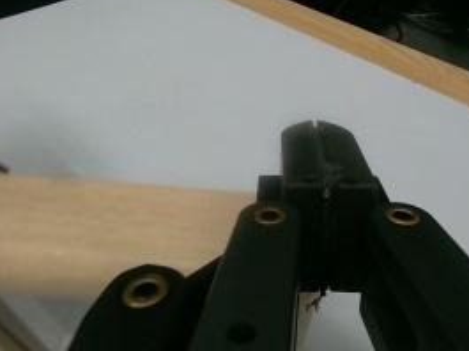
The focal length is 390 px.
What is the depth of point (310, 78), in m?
0.373
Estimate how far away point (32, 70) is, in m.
0.363
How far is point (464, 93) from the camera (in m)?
0.405
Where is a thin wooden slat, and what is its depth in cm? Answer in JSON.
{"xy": [6, 233], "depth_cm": 9.9}
